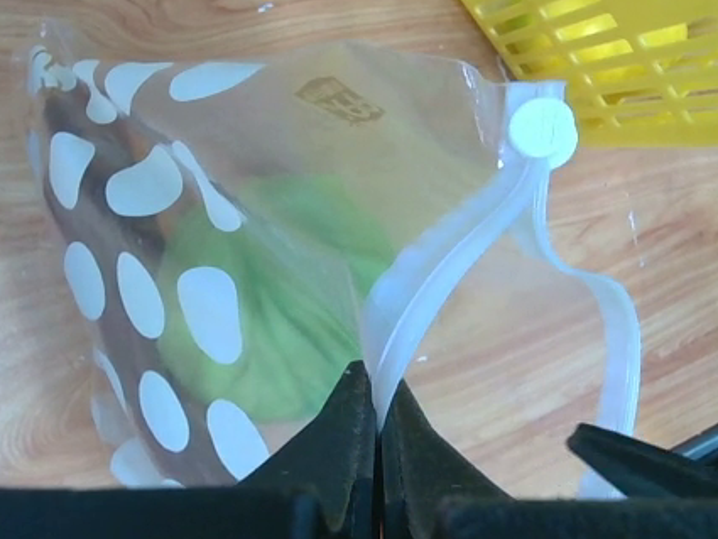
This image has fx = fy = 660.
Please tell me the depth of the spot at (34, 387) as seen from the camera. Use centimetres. 32.0 cm
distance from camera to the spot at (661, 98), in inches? 12.9 in
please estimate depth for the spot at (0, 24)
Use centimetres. 31.3 cm
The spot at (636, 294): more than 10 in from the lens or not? Yes
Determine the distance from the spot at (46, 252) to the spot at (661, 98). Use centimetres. 31.1 cm
